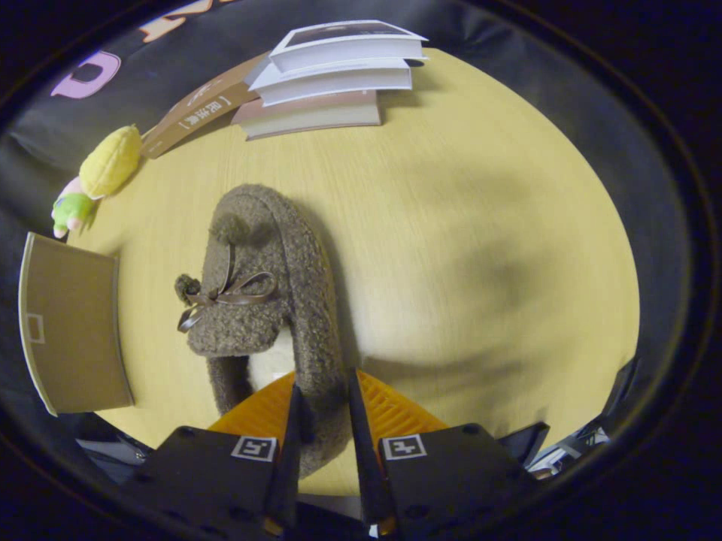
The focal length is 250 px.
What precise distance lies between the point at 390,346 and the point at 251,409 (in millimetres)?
112

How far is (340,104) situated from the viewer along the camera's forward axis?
200 millimetres

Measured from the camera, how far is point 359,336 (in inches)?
6.99

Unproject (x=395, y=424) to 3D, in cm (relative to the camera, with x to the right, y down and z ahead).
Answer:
(1.7, 7.1, 8.1)

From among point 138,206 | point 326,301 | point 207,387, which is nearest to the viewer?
point 326,301

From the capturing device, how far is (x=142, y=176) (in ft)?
0.953

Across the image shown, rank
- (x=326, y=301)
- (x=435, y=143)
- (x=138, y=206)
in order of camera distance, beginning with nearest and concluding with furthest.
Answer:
(x=326, y=301), (x=435, y=143), (x=138, y=206)

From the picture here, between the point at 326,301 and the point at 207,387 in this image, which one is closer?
the point at 326,301

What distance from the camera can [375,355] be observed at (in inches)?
6.80

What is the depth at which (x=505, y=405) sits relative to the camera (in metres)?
0.148

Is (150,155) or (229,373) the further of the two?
(150,155)

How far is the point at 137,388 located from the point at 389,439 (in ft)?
1.097

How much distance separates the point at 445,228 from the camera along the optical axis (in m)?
0.192

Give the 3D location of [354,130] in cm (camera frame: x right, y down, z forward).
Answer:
(-0.2, -17.8, 23.3)

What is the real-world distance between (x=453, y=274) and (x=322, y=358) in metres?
0.119

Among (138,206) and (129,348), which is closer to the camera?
(129,348)

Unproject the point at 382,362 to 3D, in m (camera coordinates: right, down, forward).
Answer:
(0.017, 0.078, 0.171)

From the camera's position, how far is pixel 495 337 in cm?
16.5

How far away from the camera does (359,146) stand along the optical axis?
0.739 feet

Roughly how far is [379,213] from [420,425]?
0.580 feet

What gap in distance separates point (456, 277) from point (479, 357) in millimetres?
73

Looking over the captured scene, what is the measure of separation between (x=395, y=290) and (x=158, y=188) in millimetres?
384

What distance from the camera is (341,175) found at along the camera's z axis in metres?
0.218
